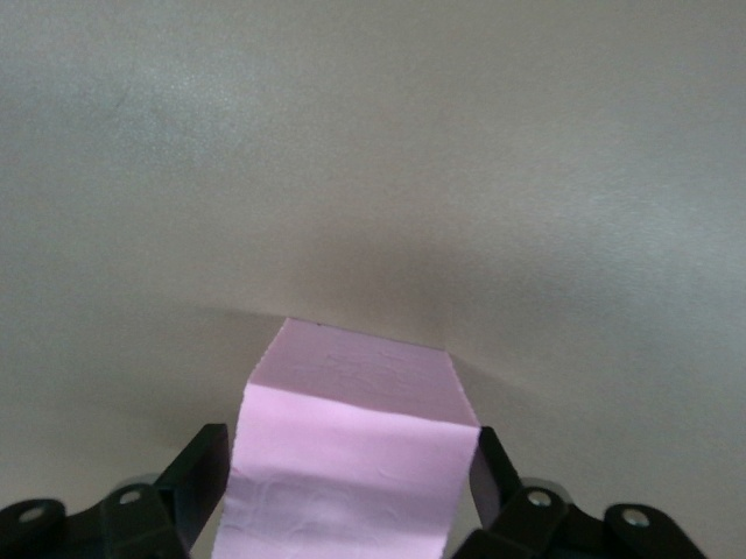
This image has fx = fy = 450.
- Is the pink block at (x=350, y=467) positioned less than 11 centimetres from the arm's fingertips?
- Yes.
